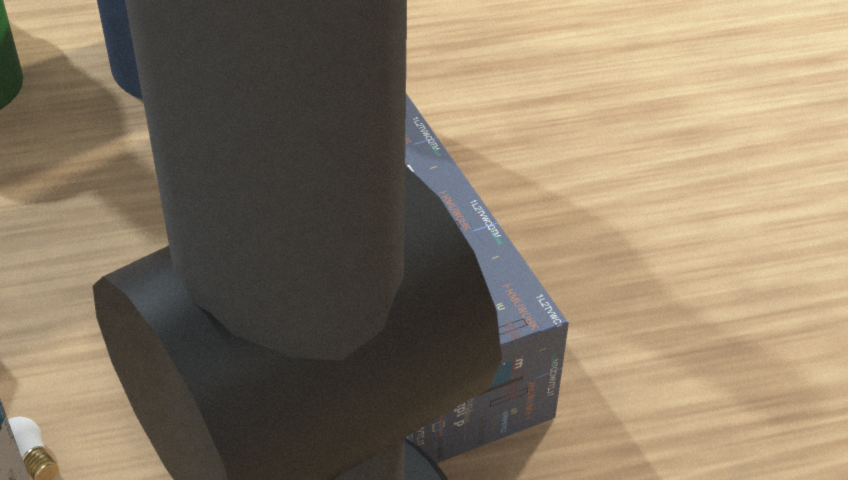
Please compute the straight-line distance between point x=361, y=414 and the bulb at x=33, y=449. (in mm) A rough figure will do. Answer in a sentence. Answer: The vector from point x=361, y=414 to the bulb at x=33, y=449 has a length of 228 mm.
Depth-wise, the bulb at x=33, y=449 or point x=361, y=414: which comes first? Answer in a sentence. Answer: Between the bulb at x=33, y=449 and point x=361, y=414, the one closer to the camera is point x=361, y=414.
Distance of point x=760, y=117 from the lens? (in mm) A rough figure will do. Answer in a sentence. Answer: Along the camera's viewing axis, point x=760, y=117 is 746 mm out.
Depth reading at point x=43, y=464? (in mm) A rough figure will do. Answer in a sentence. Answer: As far as I can tell, point x=43, y=464 is 558 mm from the camera.
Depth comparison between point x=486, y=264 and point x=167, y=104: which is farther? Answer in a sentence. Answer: Of point x=486, y=264 and point x=167, y=104, the camera is farther from point x=486, y=264.
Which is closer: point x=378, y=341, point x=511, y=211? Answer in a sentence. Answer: The nearer to the camera, of point x=378, y=341 and point x=511, y=211, is point x=378, y=341.
